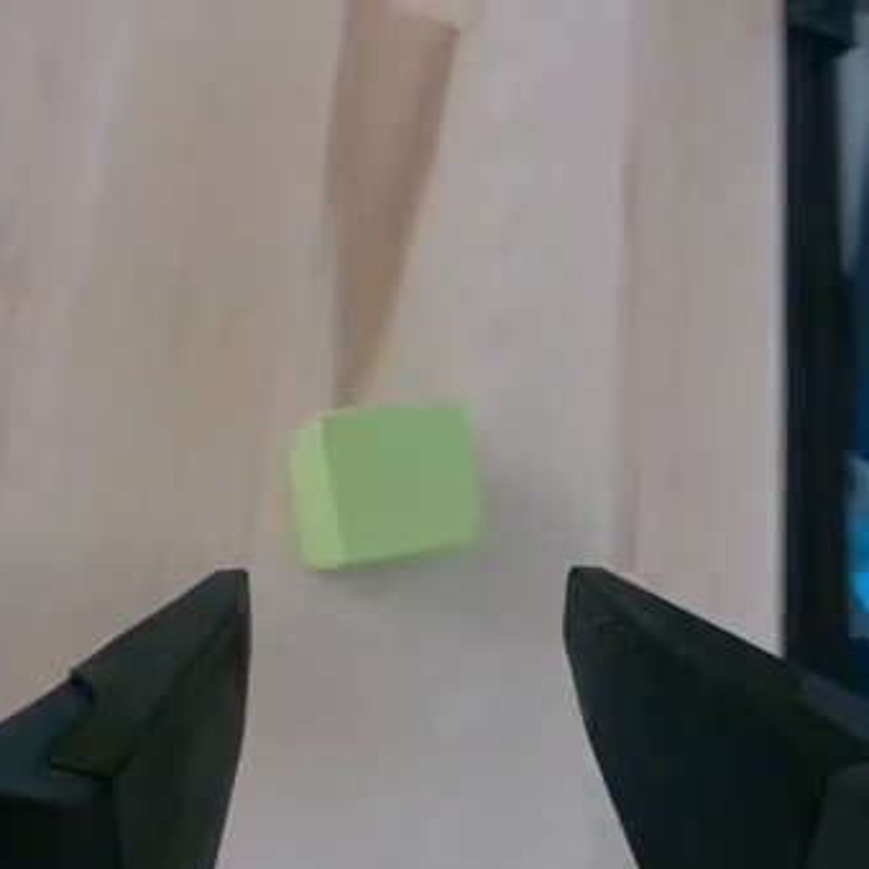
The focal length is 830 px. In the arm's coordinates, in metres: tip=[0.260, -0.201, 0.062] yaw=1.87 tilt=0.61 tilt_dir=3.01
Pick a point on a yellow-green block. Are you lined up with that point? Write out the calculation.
Yellow-green block: pixel (389, 481)
Where the gripper would land, going straight down: (295, 619)
Gap right in the picture: about 0.011 m
Gap up in the picture: about 0.026 m
Picture right, in the arm's axes = (cos(yaw), sin(yaw)) = (cos(1.87), sin(1.87)) = (-0.295, 0.956)
Picture up, in the arm's axes = (-sin(yaw), cos(yaw)) = (-0.956, -0.295)
Move = gap right * picture right + gap up * picture up = 0.011 * (-0.295, 0.956) + 0.026 * (-0.956, -0.295) = (-0.028, 0.003) m
Target = tip + move = (0.260, -0.201) + (-0.028, 0.003) = (0.232, -0.198) m
Distance to move = sqrt((-0.028)^2 + 0.003^2) = 0.028 m
Lined up (within 0.02 m)? 0.028 >= 0.02, so no
